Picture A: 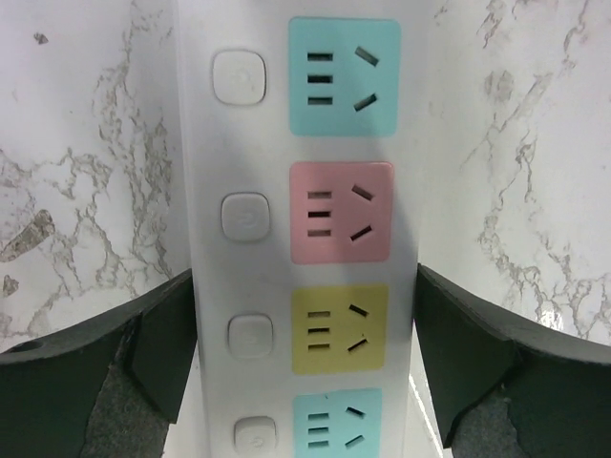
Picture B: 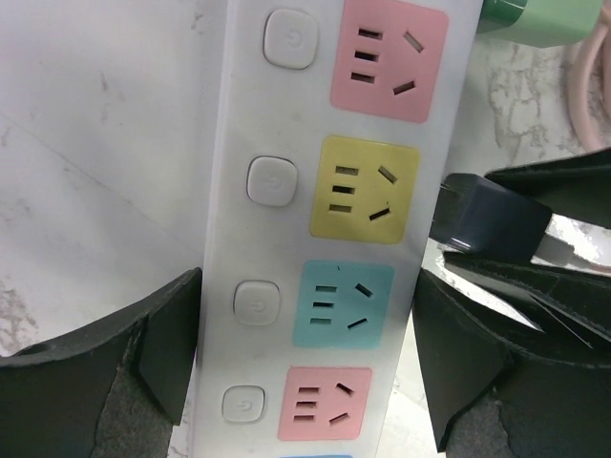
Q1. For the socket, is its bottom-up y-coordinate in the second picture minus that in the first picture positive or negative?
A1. Positive.

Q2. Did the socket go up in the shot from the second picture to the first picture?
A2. No.

